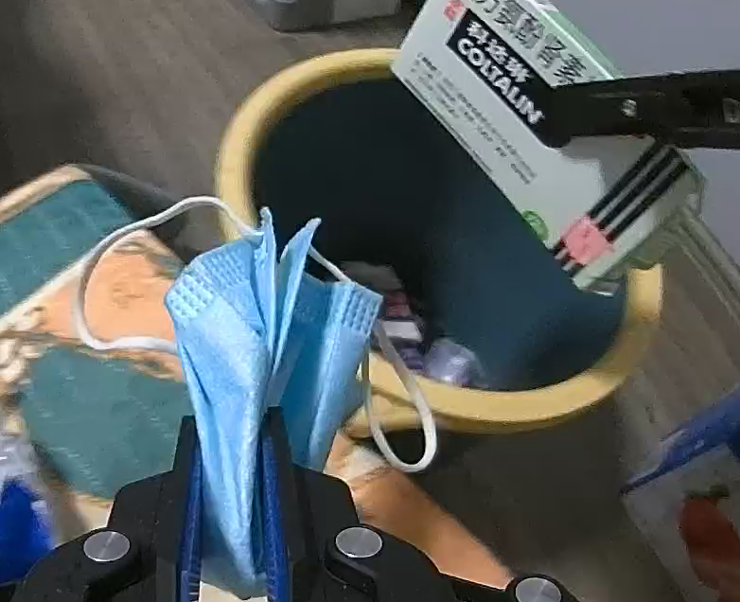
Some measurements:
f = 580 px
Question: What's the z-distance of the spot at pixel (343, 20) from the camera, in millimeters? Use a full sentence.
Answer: Along the camera's viewing axis, the spot at pixel (343, 20) is 853 mm out.

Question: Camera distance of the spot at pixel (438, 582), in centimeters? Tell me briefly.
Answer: The depth of the spot at pixel (438, 582) is 7.1 cm.

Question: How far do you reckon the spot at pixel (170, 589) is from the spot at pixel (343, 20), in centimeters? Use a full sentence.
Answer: Taking depth into account, the spot at pixel (170, 589) and the spot at pixel (343, 20) are 92.1 cm apart.

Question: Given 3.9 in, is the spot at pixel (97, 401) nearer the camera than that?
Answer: No

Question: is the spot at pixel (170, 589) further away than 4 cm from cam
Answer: Yes

